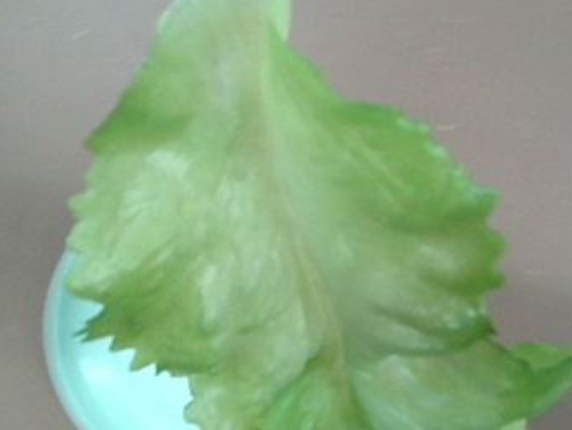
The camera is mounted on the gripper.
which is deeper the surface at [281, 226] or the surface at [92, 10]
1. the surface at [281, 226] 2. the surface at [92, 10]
2. the surface at [92, 10]
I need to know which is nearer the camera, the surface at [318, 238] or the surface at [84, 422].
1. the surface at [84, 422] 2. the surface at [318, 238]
2. the surface at [318, 238]
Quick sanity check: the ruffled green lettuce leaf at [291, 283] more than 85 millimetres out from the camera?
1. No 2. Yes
2. Yes
